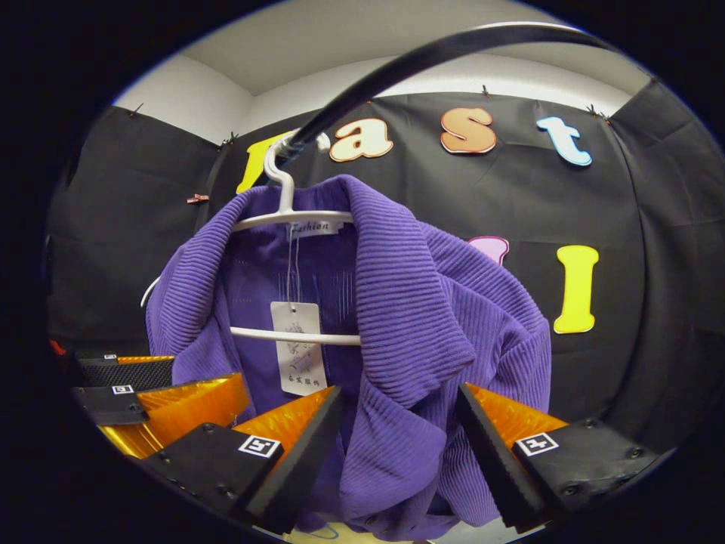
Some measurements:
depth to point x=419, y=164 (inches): 26.3
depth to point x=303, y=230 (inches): 6.6
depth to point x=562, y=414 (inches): 15.7
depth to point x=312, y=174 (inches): 30.5
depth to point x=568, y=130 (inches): 20.5
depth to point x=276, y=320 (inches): 6.6
